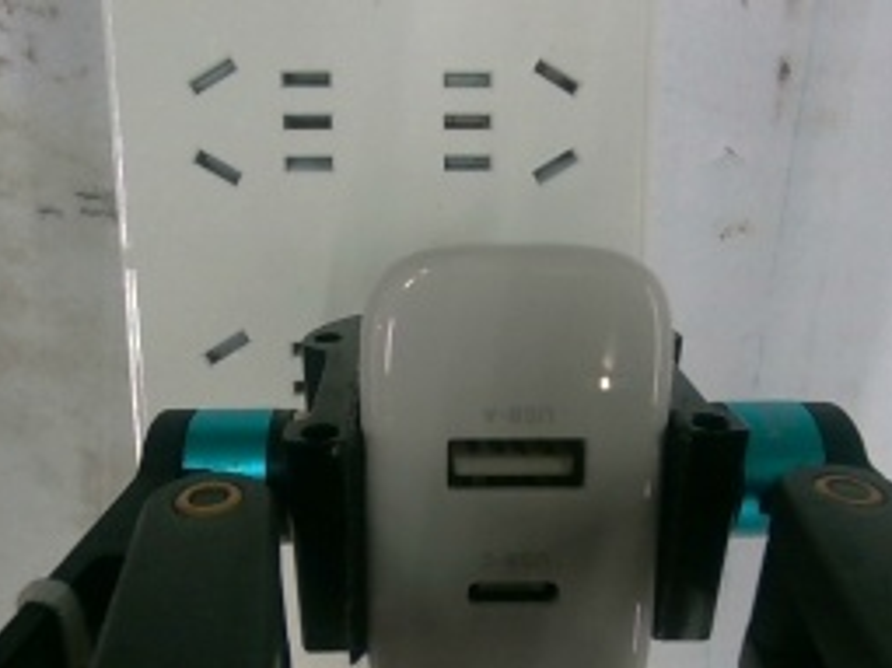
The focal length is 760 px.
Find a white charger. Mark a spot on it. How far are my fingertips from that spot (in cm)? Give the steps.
Where the fingertips would meet: at (482, 463), depth ~ 11.2 cm
White charger: at (519, 358), depth ~ 6.4 cm
Forward = object depth - fingertip depth = 6.4 - 11.2 = -4.8 cm
Right of the fingertips ~ -0.1 cm
Down from the fingertips ~ -1.2 cm
Distance = sqrt(forward**2 + right**2 + down**2) = sqrt((-4.8)**2 + (-0.1)**2 + (-1.2)**2) = 4.9 cm
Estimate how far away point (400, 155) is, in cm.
12.1
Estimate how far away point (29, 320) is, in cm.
15.0
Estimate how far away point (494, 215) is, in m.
0.124
